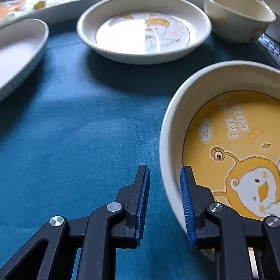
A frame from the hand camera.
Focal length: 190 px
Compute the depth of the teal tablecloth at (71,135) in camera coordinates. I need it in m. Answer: Depth: 0.170 m.
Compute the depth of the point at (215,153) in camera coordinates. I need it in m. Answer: Depth: 0.145 m.
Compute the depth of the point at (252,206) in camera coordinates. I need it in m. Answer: Depth: 0.126 m.
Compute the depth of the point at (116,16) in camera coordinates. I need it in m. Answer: Depth: 0.244 m.
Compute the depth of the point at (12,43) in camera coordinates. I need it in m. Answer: Depth: 0.231 m.
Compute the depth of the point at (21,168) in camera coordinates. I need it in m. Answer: Depth: 0.155 m.
